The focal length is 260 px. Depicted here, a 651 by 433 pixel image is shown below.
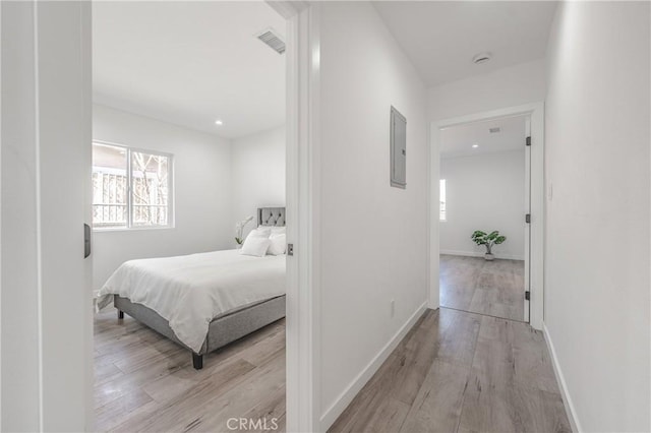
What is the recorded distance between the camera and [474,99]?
2783 millimetres

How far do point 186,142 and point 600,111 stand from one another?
495 centimetres

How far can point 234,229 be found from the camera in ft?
17.1

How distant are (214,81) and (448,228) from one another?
6442 mm

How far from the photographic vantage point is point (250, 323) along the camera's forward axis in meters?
2.32

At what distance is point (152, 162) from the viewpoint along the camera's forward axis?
423cm

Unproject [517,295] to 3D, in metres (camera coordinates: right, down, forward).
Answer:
(2.53, 1.04, 3.49)

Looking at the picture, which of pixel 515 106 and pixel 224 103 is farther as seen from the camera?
pixel 224 103

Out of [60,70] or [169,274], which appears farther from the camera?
[169,274]

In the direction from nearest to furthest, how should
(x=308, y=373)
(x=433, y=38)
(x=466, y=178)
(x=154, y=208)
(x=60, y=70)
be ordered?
(x=60, y=70)
(x=308, y=373)
(x=433, y=38)
(x=154, y=208)
(x=466, y=178)

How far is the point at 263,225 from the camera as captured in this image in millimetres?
4543

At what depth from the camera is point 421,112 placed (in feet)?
9.36

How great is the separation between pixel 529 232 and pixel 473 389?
171 centimetres

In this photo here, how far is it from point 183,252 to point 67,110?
447 centimetres

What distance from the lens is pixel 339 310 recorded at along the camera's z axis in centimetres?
147

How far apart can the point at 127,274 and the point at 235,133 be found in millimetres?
3108

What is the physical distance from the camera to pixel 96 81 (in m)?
2.88

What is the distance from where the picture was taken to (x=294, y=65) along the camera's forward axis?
1231mm

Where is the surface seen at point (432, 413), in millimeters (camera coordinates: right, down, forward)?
(593, 1087, 1458)

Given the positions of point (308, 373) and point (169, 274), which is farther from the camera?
point (169, 274)

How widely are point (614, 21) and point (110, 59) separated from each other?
3.48 m

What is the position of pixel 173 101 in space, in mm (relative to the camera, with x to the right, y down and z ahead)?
(-1978, -1501, 3432)

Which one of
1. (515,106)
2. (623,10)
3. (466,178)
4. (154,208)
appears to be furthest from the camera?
(466,178)
